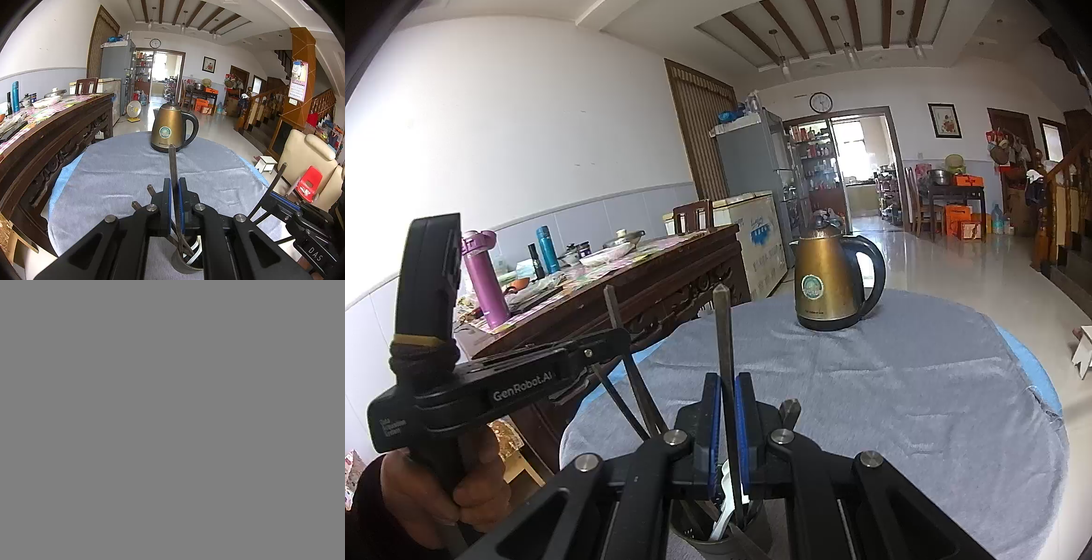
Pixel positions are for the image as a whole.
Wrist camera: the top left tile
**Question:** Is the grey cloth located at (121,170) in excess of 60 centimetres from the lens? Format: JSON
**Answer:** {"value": false}

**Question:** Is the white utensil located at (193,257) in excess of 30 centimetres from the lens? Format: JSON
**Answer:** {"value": false}

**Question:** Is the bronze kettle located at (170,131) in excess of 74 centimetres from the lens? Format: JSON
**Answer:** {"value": false}

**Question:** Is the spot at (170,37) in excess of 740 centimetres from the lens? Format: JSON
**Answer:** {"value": false}

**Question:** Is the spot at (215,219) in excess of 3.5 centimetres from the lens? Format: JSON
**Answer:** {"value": true}

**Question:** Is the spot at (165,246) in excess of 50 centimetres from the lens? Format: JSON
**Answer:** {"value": false}

